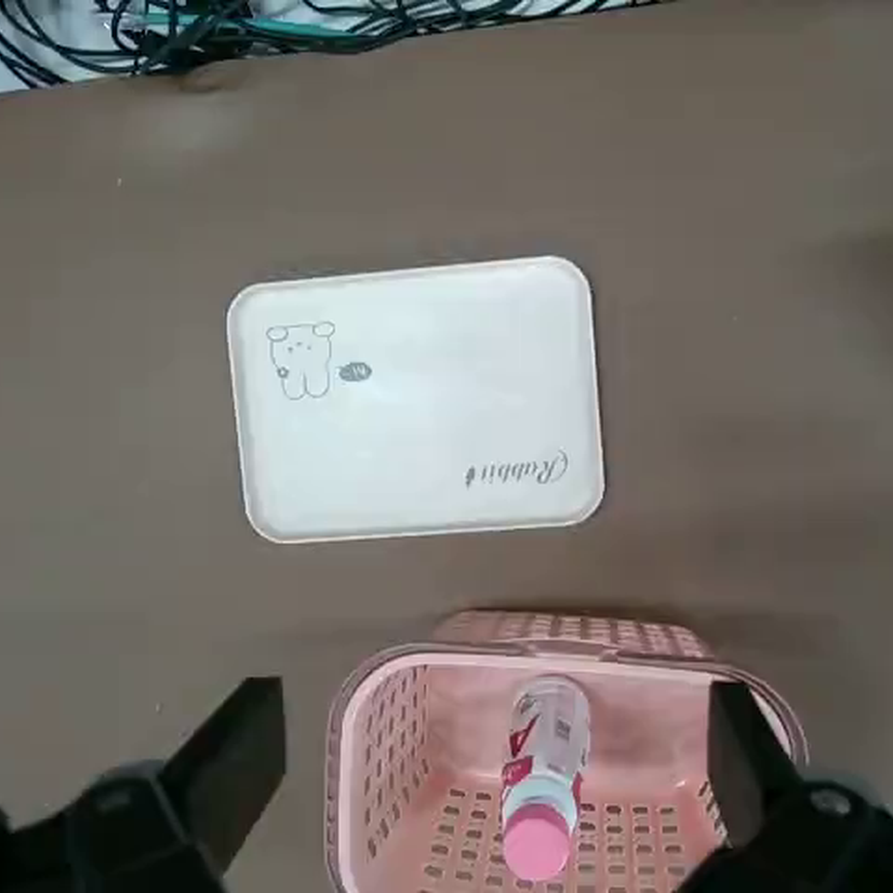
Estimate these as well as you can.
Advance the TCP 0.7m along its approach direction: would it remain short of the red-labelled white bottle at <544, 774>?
no
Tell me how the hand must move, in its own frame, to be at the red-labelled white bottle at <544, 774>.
right 0.007m, then down 0.187m, then forward 0.277m
